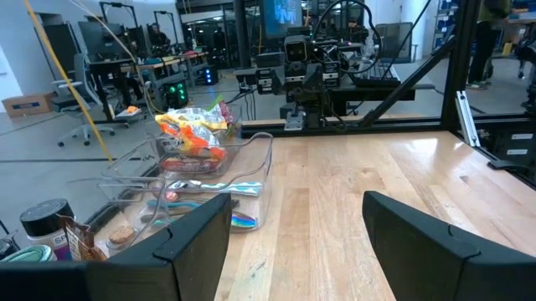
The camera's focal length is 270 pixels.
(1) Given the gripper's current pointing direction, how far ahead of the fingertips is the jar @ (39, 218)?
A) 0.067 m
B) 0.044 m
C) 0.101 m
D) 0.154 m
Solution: D
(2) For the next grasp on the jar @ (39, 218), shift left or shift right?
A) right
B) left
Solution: B
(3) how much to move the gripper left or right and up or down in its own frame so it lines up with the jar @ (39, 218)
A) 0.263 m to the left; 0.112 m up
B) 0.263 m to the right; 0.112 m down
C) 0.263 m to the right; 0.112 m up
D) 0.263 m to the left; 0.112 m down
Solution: D
